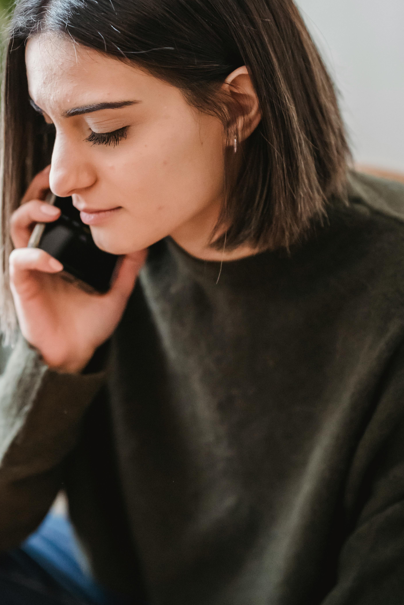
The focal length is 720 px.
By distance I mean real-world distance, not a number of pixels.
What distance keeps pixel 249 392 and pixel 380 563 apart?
8.7 inches

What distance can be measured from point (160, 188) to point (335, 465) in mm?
353

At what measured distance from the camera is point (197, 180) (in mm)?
679

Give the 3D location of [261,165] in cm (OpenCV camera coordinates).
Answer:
(6, -13, 71)

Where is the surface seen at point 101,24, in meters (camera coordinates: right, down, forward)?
(-0.08, -0.23, 0.59)

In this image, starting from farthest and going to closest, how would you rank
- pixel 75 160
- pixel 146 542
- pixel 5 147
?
pixel 146 542, pixel 5 147, pixel 75 160

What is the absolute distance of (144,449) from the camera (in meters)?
0.94

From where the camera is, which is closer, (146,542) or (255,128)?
(255,128)

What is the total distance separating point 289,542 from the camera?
834 millimetres

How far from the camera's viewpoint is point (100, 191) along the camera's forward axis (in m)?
0.67

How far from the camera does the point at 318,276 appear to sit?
2.53ft

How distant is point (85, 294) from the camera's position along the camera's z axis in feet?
2.84

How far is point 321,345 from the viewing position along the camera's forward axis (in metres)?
0.79

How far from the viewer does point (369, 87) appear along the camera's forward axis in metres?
1.28

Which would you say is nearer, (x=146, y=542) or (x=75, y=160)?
(x=75, y=160)

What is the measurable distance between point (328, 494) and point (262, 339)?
181 mm

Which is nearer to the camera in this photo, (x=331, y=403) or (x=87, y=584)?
(x=331, y=403)

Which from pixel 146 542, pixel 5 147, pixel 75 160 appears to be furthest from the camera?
pixel 146 542

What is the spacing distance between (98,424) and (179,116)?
505 millimetres

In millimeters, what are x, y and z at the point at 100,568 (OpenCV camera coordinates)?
(-141, 368, 1012)

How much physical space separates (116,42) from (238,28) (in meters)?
0.11

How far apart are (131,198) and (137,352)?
0.31 m

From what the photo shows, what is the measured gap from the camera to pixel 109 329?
0.85 meters
